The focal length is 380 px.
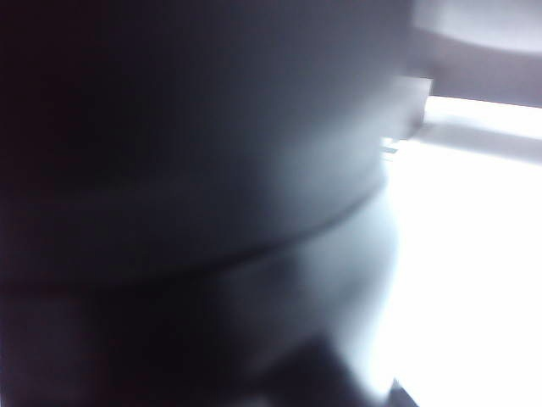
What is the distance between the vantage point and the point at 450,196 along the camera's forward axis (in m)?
0.349

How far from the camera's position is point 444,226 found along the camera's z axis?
0.313 m

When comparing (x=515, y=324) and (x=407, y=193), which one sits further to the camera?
(x=407, y=193)

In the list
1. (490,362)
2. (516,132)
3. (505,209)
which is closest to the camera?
(490,362)

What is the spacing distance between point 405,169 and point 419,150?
0.157ft

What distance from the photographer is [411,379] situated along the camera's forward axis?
206mm

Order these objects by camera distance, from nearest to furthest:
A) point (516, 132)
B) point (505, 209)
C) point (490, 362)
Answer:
point (490, 362) → point (505, 209) → point (516, 132)

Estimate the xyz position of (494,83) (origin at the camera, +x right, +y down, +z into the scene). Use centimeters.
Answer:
(25.2, -13.6, 44.5)

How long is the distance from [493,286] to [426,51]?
31.8cm

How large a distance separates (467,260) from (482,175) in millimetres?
131

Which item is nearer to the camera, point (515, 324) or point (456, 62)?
point (515, 324)

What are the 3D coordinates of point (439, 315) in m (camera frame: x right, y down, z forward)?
(0.101, 0.070, 0.240)

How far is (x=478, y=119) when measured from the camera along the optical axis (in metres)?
0.487

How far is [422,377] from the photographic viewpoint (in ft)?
0.678

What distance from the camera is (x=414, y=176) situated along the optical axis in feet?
1.253

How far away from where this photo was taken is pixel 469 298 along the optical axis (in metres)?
0.249

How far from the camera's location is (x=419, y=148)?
0.433 m

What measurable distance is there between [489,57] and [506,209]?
0.673 feet

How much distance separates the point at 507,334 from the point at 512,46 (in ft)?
1.100

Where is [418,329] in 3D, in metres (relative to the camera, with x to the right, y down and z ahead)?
(0.086, 0.076, 0.232)

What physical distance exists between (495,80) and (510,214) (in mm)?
202

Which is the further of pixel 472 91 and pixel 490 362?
pixel 472 91

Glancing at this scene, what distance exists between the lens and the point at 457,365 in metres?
0.211
